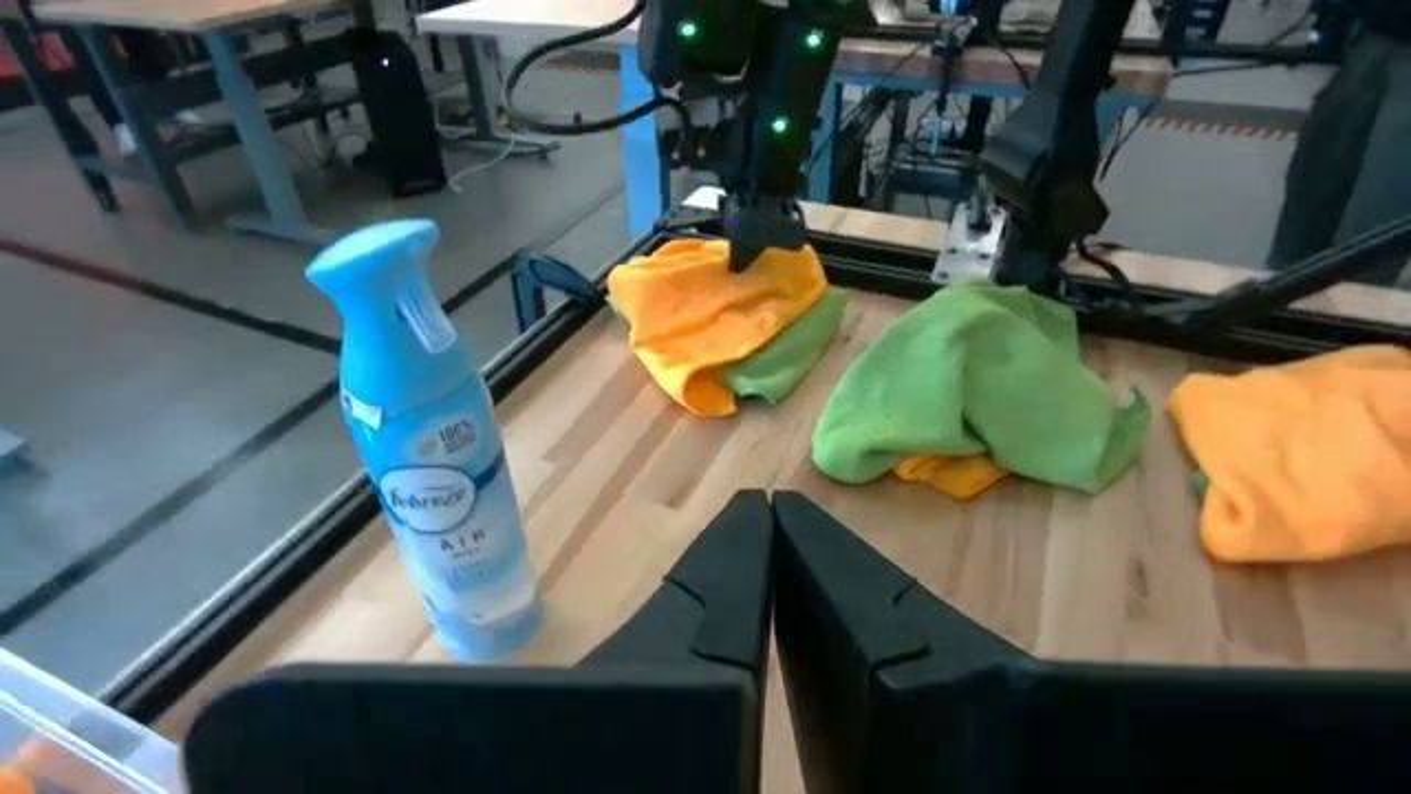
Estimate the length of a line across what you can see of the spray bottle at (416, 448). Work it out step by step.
Physical size: about 5.7 cm
Edge pixels: (361, 467), (496, 423)
Size in pixels = sqrt((496 - 361)^2 + (467 - 423)^2) = 142 px
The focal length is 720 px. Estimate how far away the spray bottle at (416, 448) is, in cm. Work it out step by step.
Distance from the camera = focal length * physical size / size in pixels = 720 * 5.7 / 142 = 28.9 cm
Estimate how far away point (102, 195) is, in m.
3.188
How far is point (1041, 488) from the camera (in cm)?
47.9
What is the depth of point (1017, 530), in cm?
45.2
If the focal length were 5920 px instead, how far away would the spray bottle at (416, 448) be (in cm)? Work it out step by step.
Distance from the camera = focal length * physical size / size in pixels = 5920 * 5.7 / 142 = 237.6 cm
